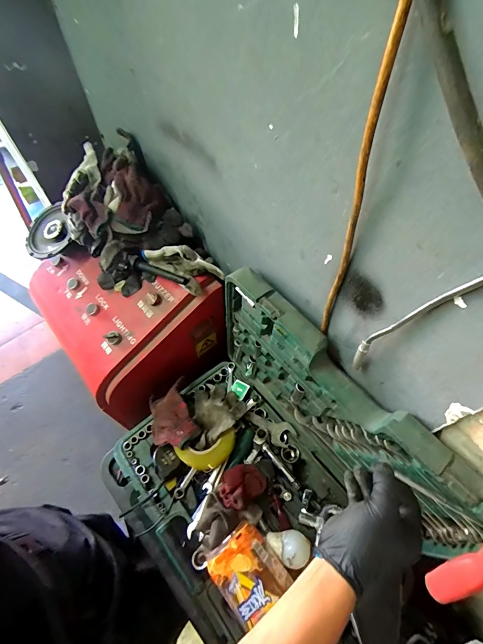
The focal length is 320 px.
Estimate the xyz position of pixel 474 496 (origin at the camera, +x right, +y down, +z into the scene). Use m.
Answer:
(0.271, 0.203, 0.372)

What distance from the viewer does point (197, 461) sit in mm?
673

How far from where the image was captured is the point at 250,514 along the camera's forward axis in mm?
642

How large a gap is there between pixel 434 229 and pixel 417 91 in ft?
0.35

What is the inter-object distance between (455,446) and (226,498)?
0.42 metres

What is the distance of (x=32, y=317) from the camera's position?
223.8cm

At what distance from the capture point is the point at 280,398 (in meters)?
0.77

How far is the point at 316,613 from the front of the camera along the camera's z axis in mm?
338

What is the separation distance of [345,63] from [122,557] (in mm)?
768

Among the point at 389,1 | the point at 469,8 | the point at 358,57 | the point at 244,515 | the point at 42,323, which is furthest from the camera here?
the point at 42,323

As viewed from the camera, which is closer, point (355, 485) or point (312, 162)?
point (312, 162)

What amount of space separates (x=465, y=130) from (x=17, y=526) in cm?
73.2

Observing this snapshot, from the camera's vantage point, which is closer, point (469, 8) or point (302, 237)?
point (469, 8)

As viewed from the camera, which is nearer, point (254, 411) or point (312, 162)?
point (312, 162)

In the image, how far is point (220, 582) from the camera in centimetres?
55.7

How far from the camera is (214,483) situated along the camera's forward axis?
68.0cm

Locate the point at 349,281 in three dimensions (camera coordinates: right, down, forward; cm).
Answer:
(13.6, -5.1, 39.9)

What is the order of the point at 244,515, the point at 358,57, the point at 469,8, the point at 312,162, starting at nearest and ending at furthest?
1. the point at 469,8
2. the point at 358,57
3. the point at 312,162
4. the point at 244,515

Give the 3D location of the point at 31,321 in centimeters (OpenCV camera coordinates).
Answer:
(-144.7, -0.2, 220.1)

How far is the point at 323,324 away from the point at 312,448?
369 mm

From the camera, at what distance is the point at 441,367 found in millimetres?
357

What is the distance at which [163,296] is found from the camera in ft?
2.44

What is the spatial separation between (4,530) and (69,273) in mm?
574
